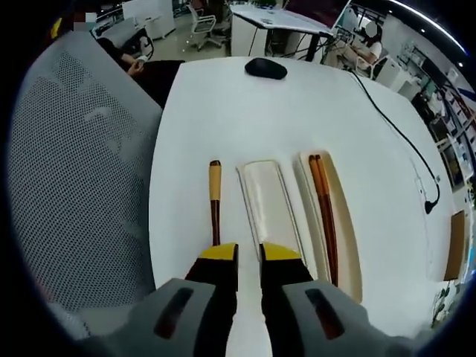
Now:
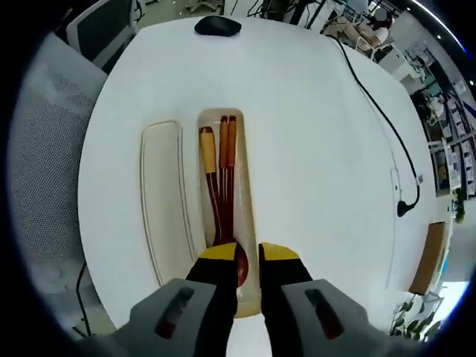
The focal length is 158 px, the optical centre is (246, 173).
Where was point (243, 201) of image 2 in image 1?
[340, 218]
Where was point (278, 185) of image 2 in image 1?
[354, 203]
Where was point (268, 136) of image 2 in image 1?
[340, 168]
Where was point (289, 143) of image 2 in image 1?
[353, 171]
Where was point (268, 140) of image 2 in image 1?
[341, 171]
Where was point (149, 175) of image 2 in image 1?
[258, 210]
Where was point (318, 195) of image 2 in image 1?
[376, 206]
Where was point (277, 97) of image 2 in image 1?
[336, 136]
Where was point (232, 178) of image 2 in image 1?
[330, 203]
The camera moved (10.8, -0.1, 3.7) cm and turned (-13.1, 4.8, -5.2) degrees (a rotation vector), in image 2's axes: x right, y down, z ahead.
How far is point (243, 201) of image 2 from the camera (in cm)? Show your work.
Match in image 1: (340, 218)
Lens distortion: too large to triangulate
Depth ≈ 15.9 cm
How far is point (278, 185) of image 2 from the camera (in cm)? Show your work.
Match in image 1: (354, 203)
Lens distortion: too large to triangulate
Depth ≈ 18.0 cm
